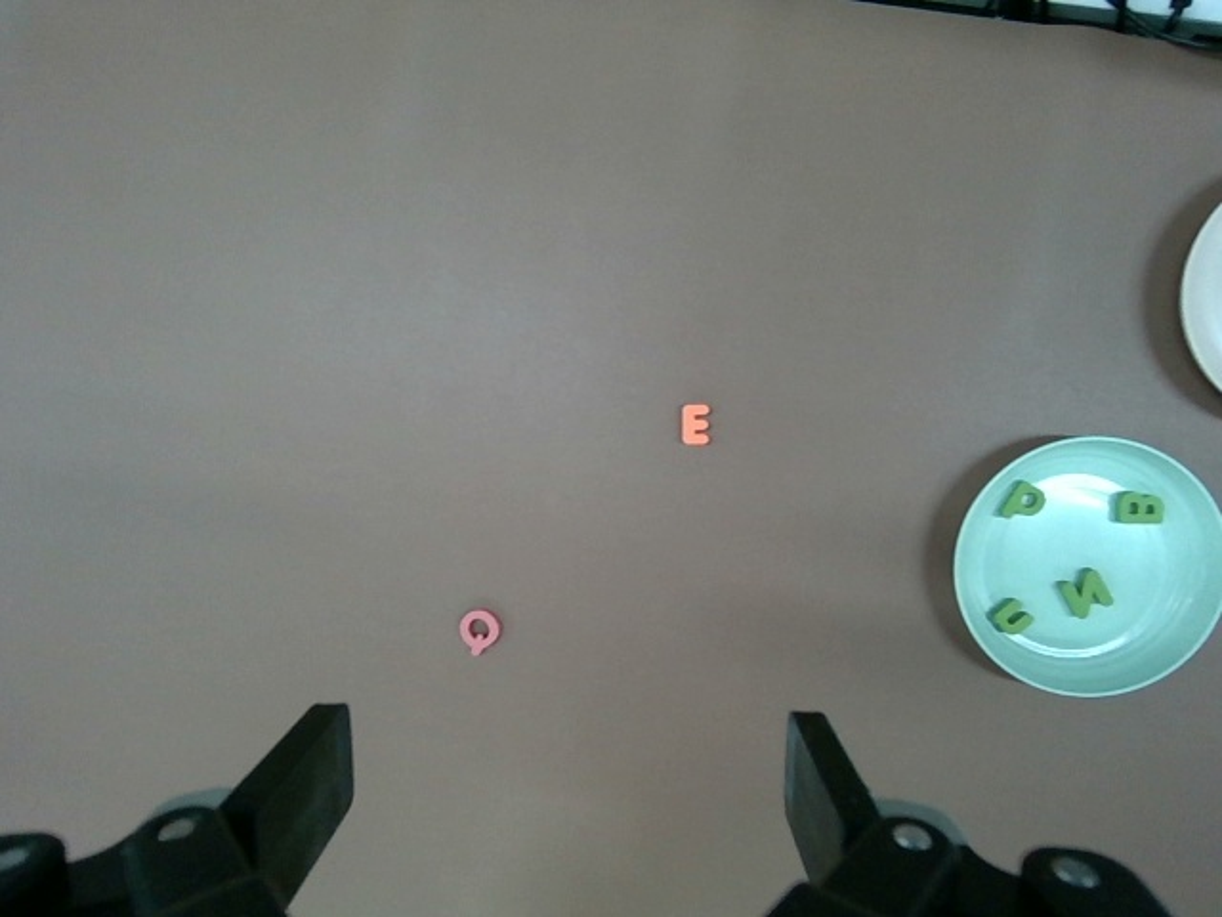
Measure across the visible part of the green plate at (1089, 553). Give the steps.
True size ~ 19.8 cm
Opposite edges: (1088, 438), (1088, 696)
Apparent size = 696 - 438 = 258 px
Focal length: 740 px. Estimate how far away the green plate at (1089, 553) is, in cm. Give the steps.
Distance = focal length * true size / apparent size = 740 * 19.8 / 258 = 56.8 cm
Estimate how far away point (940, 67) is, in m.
0.563
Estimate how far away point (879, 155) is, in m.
0.571
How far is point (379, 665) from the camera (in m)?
0.634
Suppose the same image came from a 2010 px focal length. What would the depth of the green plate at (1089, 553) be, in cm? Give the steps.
Distance = focal length * true size / apparent size = 2010 * 19.8 / 258 = 154.3 cm
